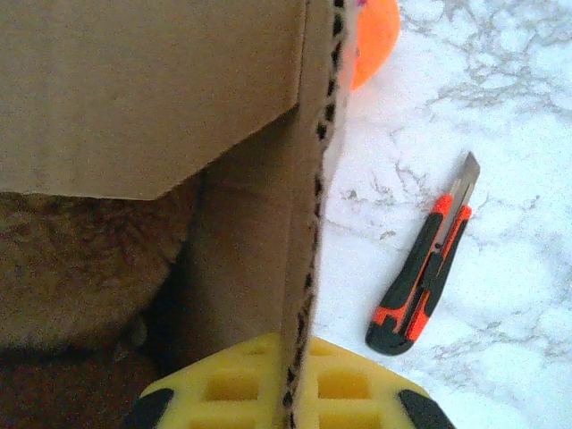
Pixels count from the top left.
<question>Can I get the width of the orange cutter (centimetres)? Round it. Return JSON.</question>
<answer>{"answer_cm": 3}</answer>
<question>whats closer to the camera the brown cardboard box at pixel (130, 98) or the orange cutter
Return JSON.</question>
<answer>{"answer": "brown cardboard box"}</answer>
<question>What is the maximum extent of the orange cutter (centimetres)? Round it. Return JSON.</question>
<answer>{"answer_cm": 17}</answer>
